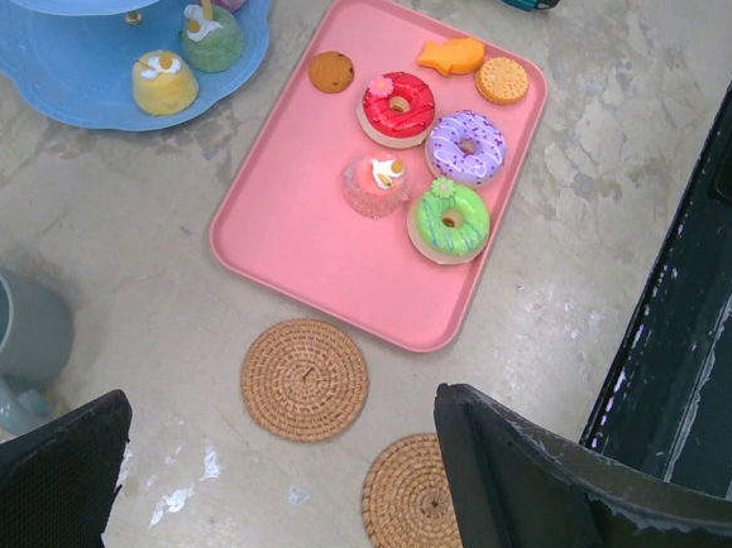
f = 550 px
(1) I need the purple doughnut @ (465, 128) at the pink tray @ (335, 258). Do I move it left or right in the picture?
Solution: left
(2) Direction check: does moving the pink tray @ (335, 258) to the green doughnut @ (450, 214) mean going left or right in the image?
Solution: right
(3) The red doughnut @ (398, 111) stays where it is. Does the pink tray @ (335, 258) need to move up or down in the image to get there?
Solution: up
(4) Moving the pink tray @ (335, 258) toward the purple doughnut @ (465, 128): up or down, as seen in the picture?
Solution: up
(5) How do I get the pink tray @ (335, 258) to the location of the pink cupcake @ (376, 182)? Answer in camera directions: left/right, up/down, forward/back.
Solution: 1.3 inches to the right / 2.4 inches up / 0.5 inches back
